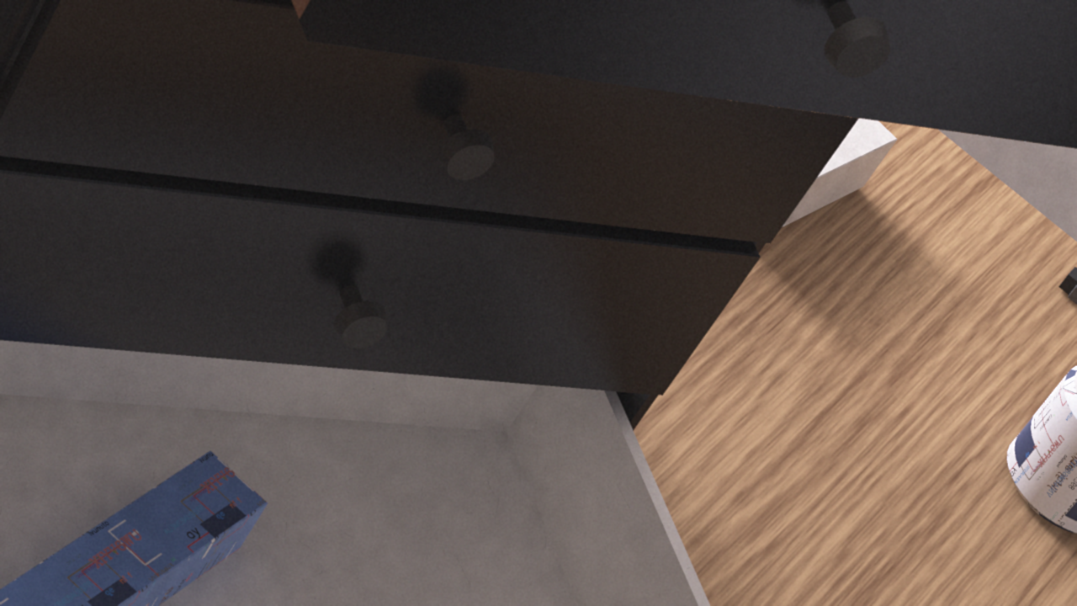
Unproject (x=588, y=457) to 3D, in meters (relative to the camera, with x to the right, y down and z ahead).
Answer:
(0.028, 0.087, 1.993)

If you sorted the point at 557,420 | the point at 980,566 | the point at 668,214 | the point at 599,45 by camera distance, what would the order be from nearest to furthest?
the point at 599,45, the point at 668,214, the point at 557,420, the point at 980,566

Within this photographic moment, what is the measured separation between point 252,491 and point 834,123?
1.190 feet

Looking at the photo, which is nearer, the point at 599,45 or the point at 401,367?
the point at 599,45

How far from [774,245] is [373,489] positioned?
46.7cm

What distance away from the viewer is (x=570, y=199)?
1.800 meters

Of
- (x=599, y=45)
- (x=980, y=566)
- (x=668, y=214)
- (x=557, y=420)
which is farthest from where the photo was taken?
(x=980, y=566)

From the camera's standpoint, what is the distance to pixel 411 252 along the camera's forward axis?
1.790 m

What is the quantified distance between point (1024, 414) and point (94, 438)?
28.08 inches

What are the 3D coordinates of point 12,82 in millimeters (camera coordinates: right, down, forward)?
(-240, -101, 1615)

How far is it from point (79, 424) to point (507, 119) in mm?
326

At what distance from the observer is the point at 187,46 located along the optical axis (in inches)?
64.03

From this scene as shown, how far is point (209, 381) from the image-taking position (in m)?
1.942

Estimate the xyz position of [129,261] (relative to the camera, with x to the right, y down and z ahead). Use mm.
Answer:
(-199, -20, 1726)

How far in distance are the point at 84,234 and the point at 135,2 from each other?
0.497 ft

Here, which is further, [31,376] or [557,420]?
[557,420]

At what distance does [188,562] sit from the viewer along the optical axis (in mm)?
1820

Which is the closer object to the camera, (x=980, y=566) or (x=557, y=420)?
(x=557, y=420)

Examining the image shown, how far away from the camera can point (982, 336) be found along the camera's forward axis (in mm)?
2385

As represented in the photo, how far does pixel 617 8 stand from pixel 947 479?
886 mm

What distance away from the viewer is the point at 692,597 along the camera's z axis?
6.226 ft

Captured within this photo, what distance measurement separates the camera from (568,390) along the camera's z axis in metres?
2.016

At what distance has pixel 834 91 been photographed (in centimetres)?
151.3
